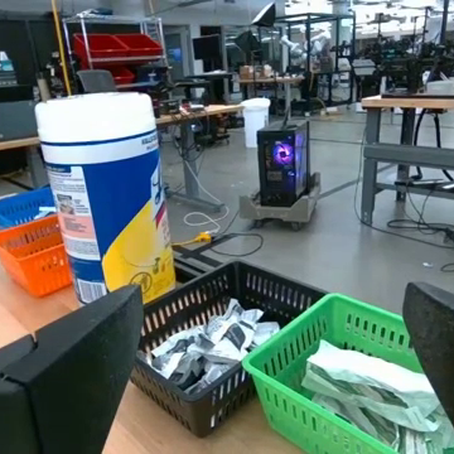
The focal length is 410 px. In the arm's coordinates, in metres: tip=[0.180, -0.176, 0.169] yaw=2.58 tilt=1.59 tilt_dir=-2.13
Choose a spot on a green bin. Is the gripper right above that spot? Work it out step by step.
Green bin: at (358, 327)
Going straight down, the gripper lands: below the image
Offset right in the image ≈ 0.078 m
Offset up in the image ≈ 0.175 m
Image right, in the arm's axes = (cos(yaw), sin(yaw)) = (cos(2.58), sin(2.58)) = (-0.846, 0.533)
Image up, in the arm's axes = (-sin(yaw), cos(yaw)) = (-0.533, -0.846)
Move = offset right × image right + offset up × image up = 0.078 × (-0.846, 0.533) + 0.175 × (-0.533, -0.846) = (-0.159, -0.106) m
New position = tip + move = (0.180, -0.176) + (-0.159, -0.106) = (0.021, -0.282) m
Distance to move = √((-0.159)² + (-0.106)²) = 0.191 m
Lined up (within 0.02 m)? 0.191 ≥ 0.02, so no
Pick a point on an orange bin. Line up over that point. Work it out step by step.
Orange bin: at (44, 275)
Going straight down, the gripper lands: below the image
Offset right in the image ≈ -0.226 m
Offset up in the image ≈ 0.305 m
Image right, in the arm's axes = (cos(yaw), sin(yaw)) = (cos(2.58), sin(2.58)) = (-0.846, 0.533)
Image up, in the arm's axes = (-sin(yaw), cos(yaw)) = (-0.533, -0.846)
Move = offset right × image right + offset up × image up = -0.226 × (-0.846, 0.533) + 0.305 × (-0.533, -0.846) = (0.029, -0.378) m
New position = tip + move = (0.180, -0.176) + (0.029, -0.378) = (0.209, -0.554) m
Distance to move = √(0.029² + (-0.378)²) = 0.379 m
Lined up before moving (within 0.02 m)? 0.379 ≥ 0.02, so no
